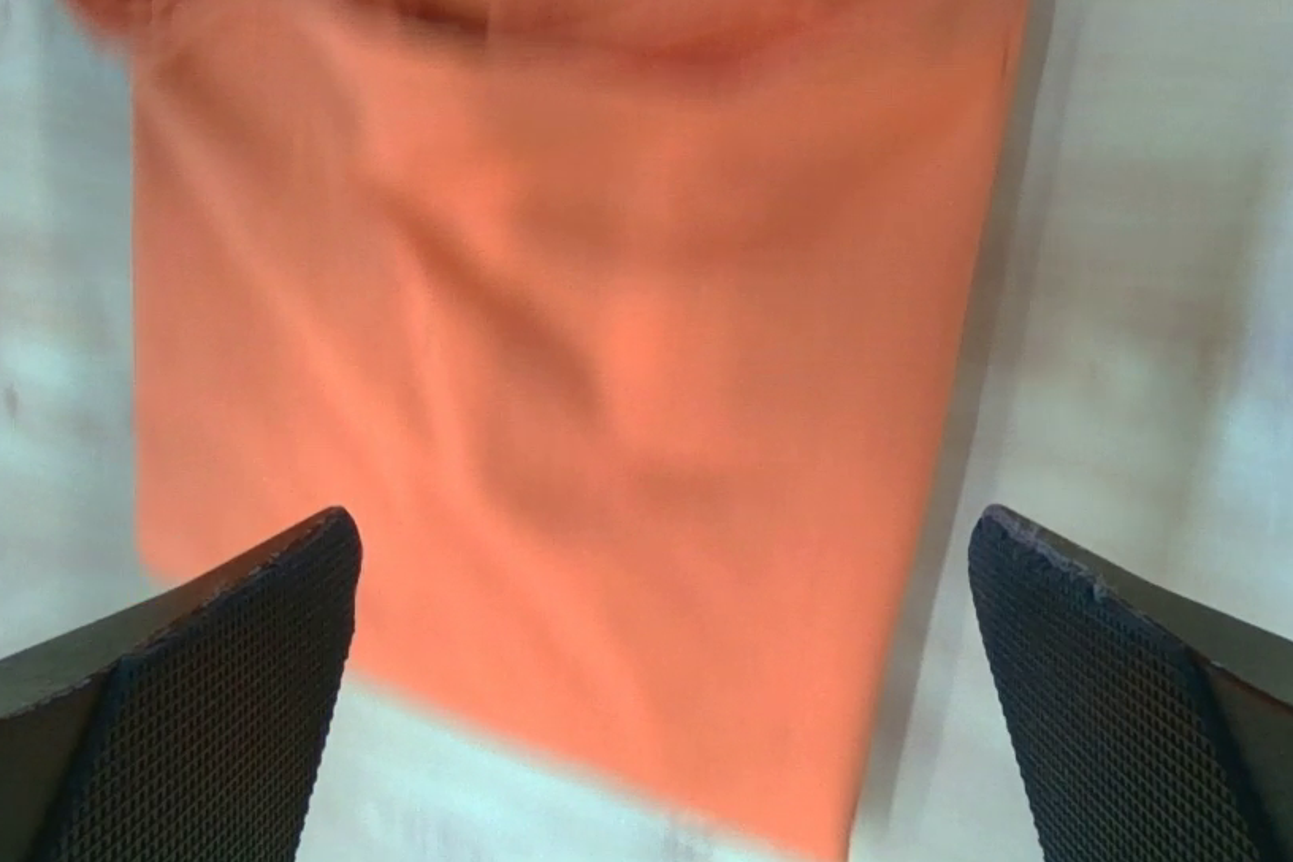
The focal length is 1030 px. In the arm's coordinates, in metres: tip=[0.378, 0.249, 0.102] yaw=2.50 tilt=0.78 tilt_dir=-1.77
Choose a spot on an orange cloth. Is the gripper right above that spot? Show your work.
Orange cloth: pixel (571, 76)
Spot straight below the gripper: (824, 405)
Gap right in the image: about -0.059 m
Gap up in the image: about 0.073 m
Image right, in the arm's axes = (cos(yaw), sin(yaw)) = (cos(2.50), sin(2.50)) = (-0.801, 0.598)
Image up, in the arm's axes = (-sin(yaw), cos(yaw)) = (-0.598, -0.801)
Move = gap right * image right + gap up * image up = -0.059 * (-0.801, 0.598) + 0.073 * (-0.598, -0.801) = (0.004, -0.094) m
Target = tip + move = (0.378, 0.249) + (0.004, -0.094) = (0.382, 0.155) m
Distance to move = sqrt(0.004^2 + (-0.094)^2) = 0.094 m
Lined up (within 0.02 m)? 0.094 >= 0.02, so no
